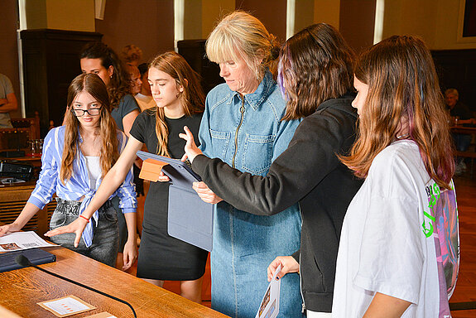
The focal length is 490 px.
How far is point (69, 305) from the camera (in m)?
1.602
